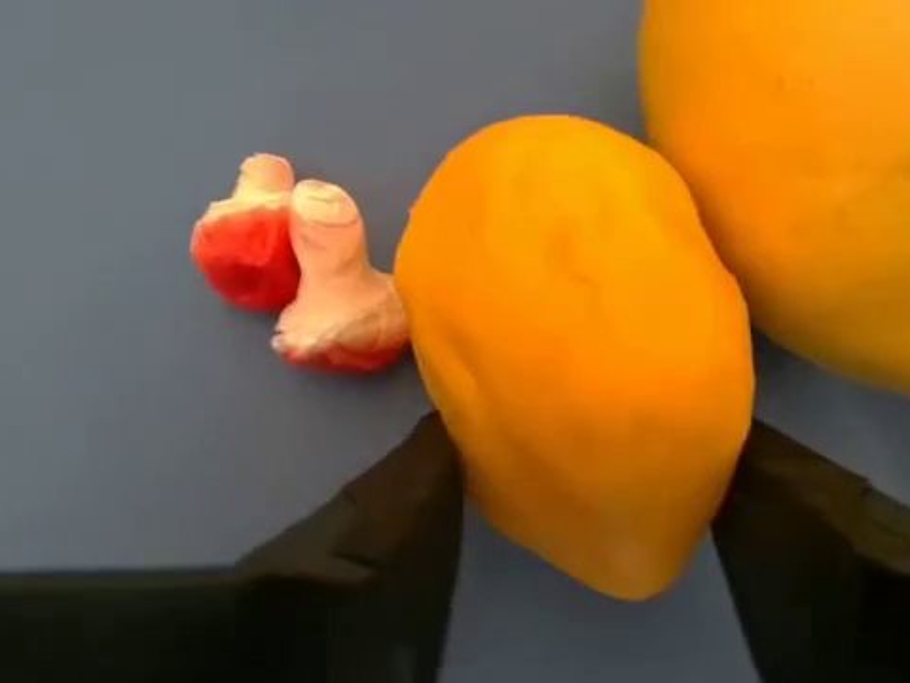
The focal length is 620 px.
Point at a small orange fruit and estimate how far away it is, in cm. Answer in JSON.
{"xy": [577, 351], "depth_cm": 8.0}
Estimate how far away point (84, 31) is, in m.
0.155
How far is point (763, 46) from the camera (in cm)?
9.5
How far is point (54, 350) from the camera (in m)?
0.127
